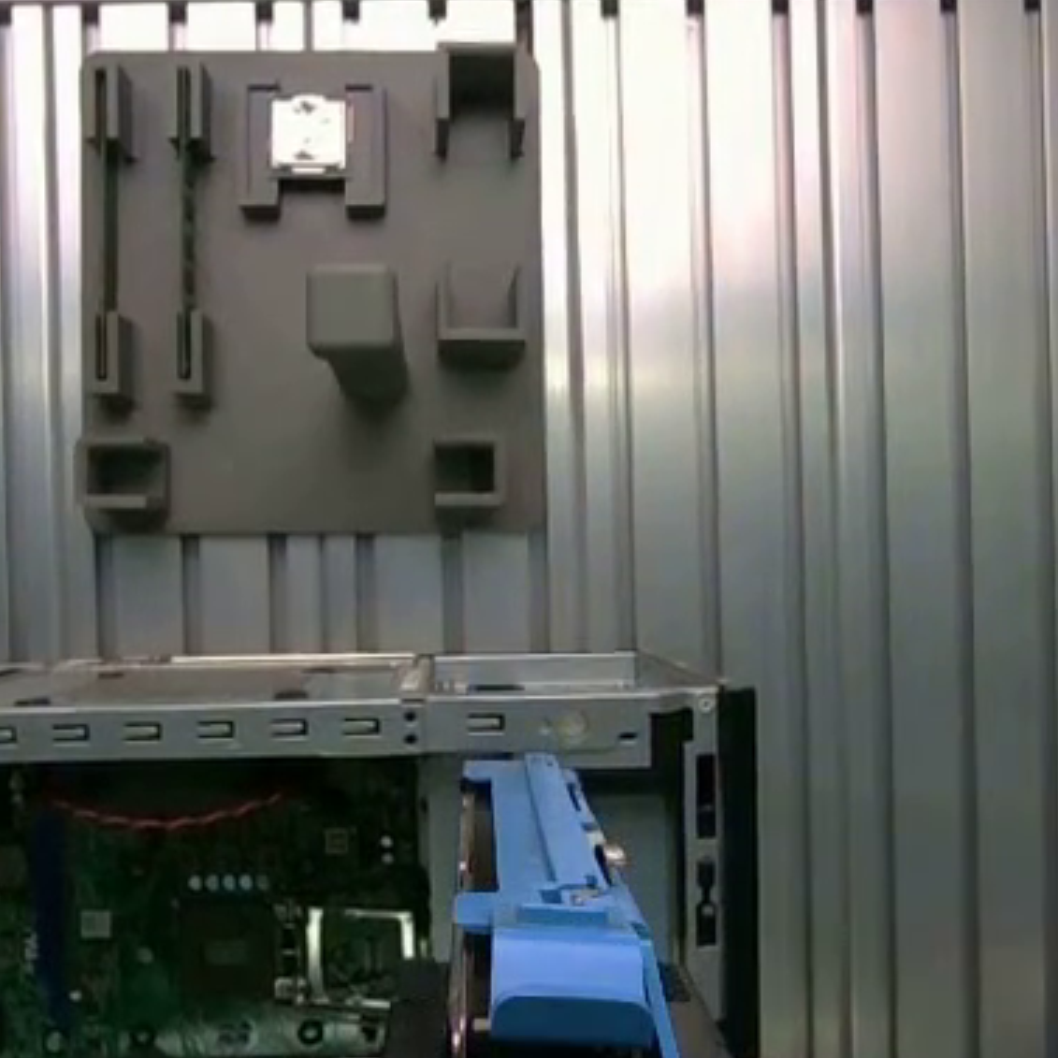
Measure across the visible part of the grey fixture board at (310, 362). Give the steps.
Physical size ≈ 21.4 cm
Edges: (310, 54), (310, 531)
Size in pixels = 531 - 54 = 477 px
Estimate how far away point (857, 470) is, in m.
0.512
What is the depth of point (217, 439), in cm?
49.8
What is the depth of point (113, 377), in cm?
47.4
